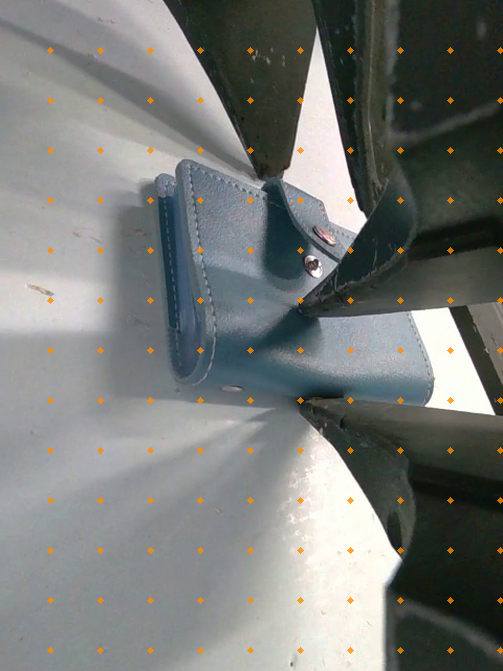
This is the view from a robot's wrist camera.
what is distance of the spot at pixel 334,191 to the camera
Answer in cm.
23.1 cm
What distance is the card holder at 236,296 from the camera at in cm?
12.6 cm
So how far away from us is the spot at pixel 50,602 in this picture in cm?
8.4 cm
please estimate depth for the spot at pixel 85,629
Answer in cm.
8.5 cm
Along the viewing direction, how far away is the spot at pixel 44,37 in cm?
15.2 cm
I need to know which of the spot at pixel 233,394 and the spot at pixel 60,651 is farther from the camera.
The spot at pixel 233,394
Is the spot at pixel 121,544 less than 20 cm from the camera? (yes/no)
Yes
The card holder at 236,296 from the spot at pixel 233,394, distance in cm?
2.9 cm
